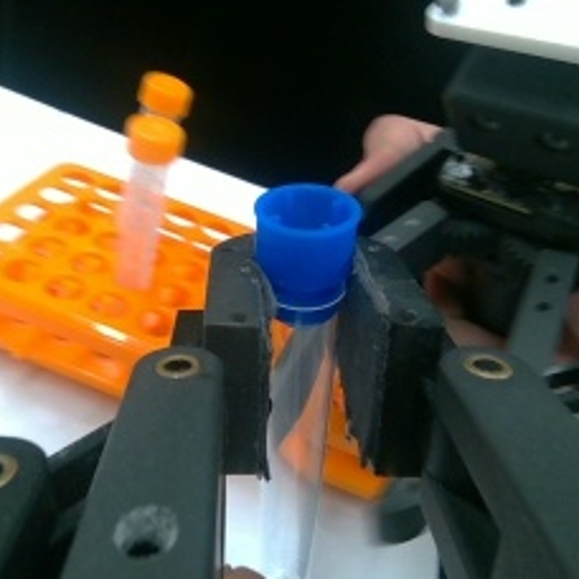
Question: If the picture were mirrored horizontally, on which side of the blue-capped tube would the orange cap at (156, 135) show up, left or right?
Answer: right

Question: Rebuilding this photo as paper cutout layers, should the blue-capped tube be placed behind the orange cap at (156, 135)?
Answer: no

Question: If the orange cap at (156, 135) and the blue-capped tube were packed into a tray keeping their left-to-right order from the photo, which end would the blue-capped tube go in, right or left?
Answer: right

Question: With focus locked on the blue-capped tube, does the orange cap at (156, 135) sit behind the focus or in front of the focus?
Answer: behind the focus

